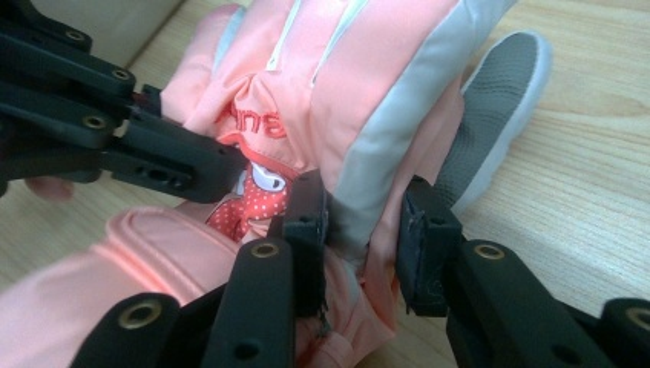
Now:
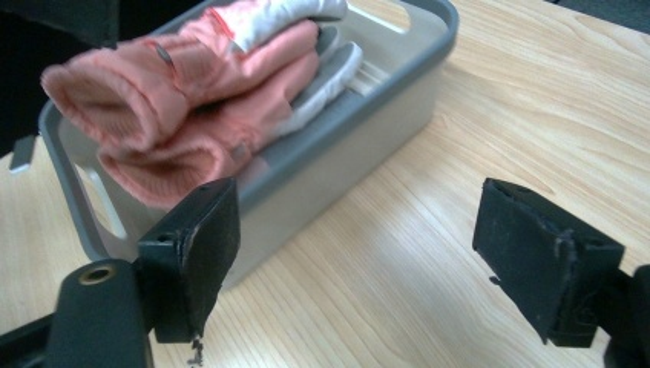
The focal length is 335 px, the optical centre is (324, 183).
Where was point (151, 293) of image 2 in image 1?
on the gripper
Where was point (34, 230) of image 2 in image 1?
out of view
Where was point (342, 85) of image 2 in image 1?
out of view
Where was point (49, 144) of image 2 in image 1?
out of view
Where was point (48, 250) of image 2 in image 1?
out of view
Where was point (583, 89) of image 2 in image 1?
out of view
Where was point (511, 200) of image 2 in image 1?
on the gripper
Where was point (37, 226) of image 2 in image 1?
out of view
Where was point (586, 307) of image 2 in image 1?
on the gripper
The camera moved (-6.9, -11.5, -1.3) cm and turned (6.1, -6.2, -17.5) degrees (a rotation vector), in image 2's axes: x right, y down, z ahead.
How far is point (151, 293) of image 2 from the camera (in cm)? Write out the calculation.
In image 1: it moves with the camera, so can't triangulate
Depth by eye: about 6.5 cm
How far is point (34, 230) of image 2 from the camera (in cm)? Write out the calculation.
In image 1: out of view, so can't triangulate
Depth by eye: about 30.2 cm
